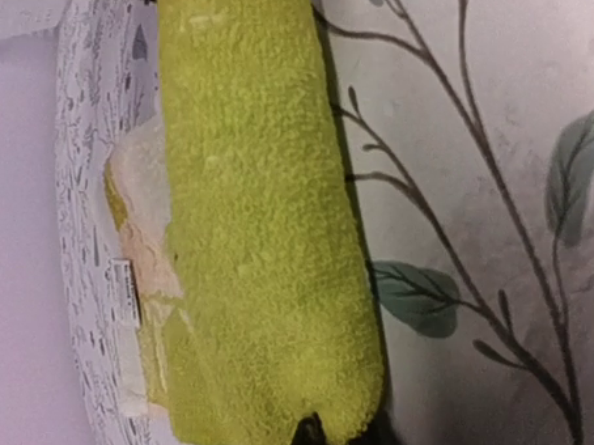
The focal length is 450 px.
how much do we translate the arm in the plane at right angles to the fingers to target the yellow-green terry towel at (271, 340)
(in centimetres) Count right and down as positive.
Answer: -1.3, -3.0
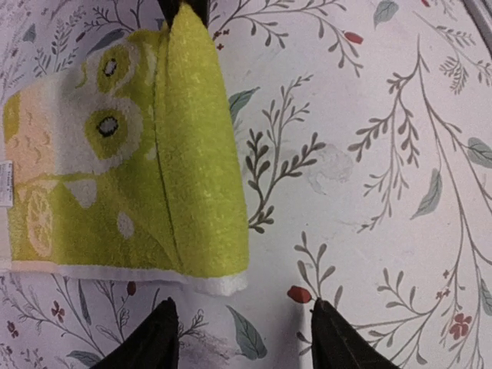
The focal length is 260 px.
how much do we translate the arm in the plane at right angles to the fingers to target the yellow-green terry towel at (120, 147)
(in centimetres) Positive means right and down.
Answer: -6.1, -5.1
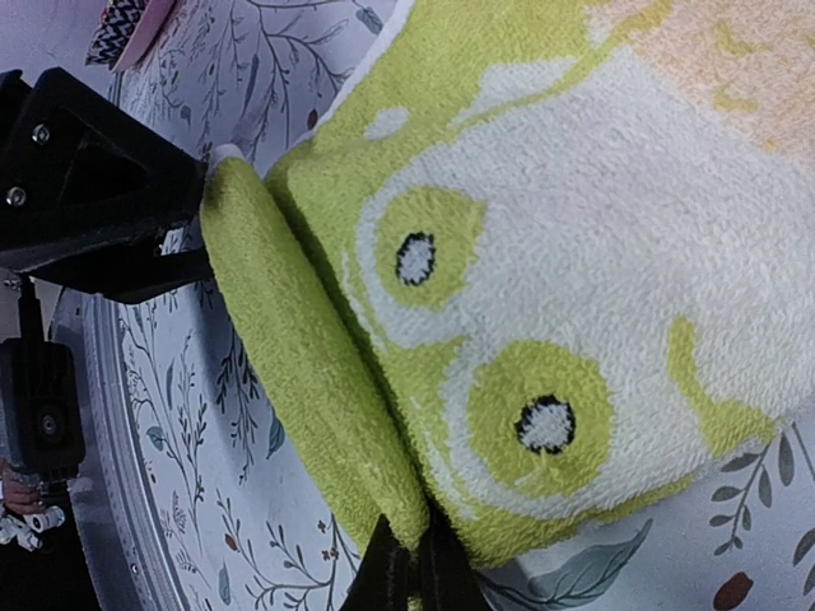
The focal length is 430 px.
how much do we translate the arm in the plane at right angles to the fingers to target the yellow-green terry towel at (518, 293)
(in centimetres) Count right and down as positive.
Answer: 1.7, -5.8
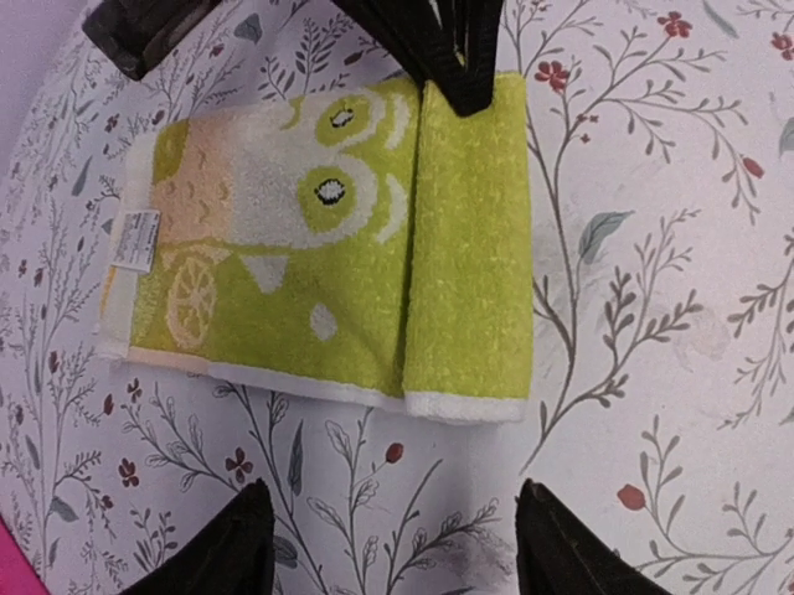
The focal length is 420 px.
how much do we translate the arm in the plane at right angles to the fingers to target the white label
(in centimetres) Use signs: + is right and down.
Answer: -13.1, -2.7
